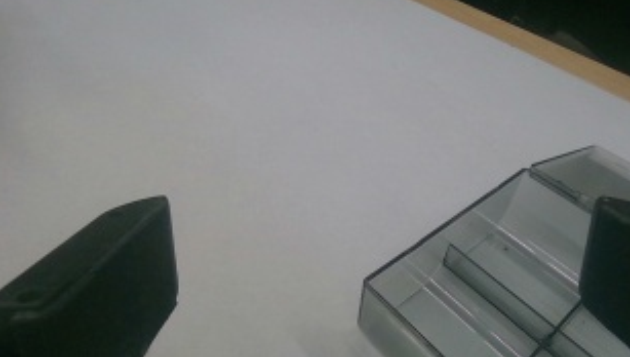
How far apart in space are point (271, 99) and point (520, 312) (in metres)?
0.236

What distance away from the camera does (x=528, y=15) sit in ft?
6.284

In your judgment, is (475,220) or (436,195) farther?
(436,195)

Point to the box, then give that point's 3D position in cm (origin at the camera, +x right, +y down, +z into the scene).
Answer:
(499, 298), at (8.8, 5.7, 20.9)

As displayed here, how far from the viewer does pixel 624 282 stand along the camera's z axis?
0.256 ft

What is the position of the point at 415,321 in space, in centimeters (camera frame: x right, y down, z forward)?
(4.8, 6.8, 21.0)

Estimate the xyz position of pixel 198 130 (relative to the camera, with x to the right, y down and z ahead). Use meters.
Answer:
(-0.082, -0.034, 0.319)

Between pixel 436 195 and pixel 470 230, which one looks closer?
pixel 470 230

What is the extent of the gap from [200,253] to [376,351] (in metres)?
0.104

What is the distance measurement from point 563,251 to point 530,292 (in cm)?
3.5

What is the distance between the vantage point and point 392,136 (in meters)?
0.326

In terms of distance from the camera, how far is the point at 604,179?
0.298 meters

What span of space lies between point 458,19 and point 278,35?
0.231 meters

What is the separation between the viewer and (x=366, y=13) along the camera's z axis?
0.498 meters

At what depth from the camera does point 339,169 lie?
296mm

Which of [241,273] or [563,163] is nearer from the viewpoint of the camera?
[241,273]

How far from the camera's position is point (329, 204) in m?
0.271

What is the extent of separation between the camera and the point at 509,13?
1917 millimetres
